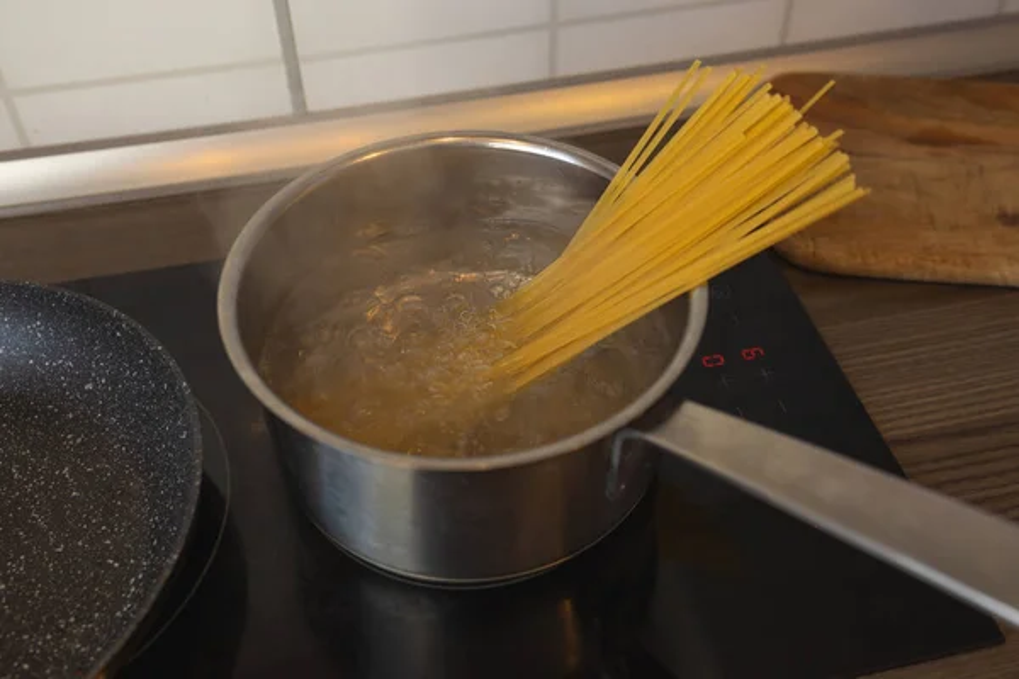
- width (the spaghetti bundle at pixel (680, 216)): 5.1cm.
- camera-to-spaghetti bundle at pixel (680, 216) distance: 53.6cm.
